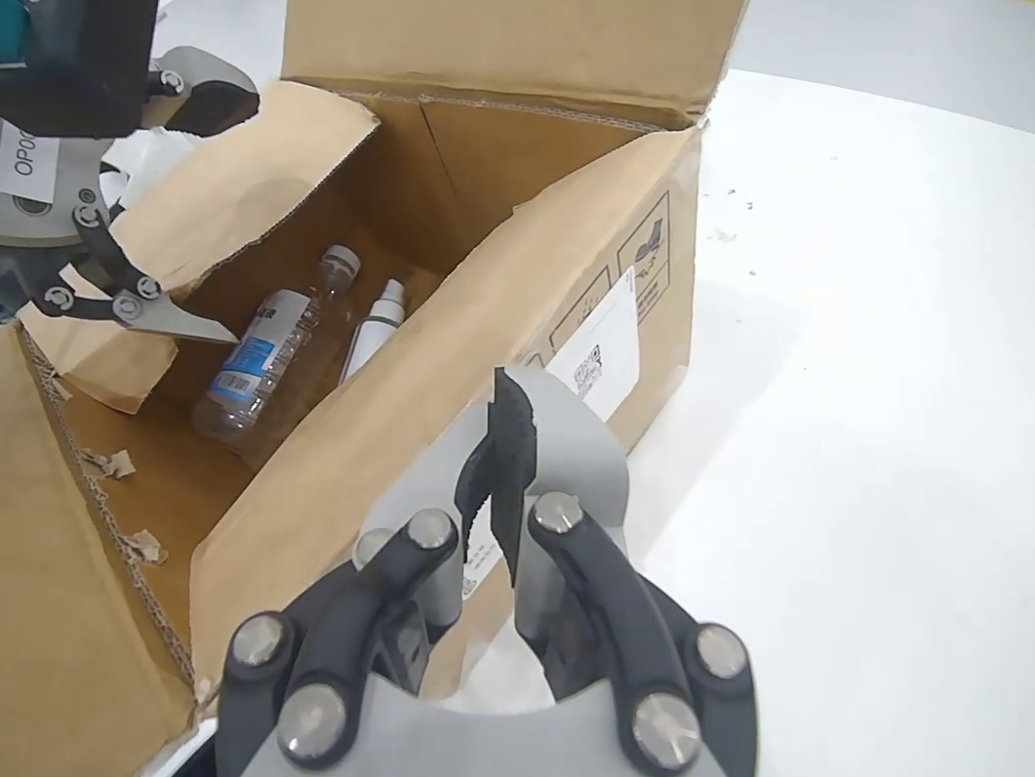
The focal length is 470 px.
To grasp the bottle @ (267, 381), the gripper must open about 2.4 in.
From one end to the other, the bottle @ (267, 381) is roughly 6.5 in.
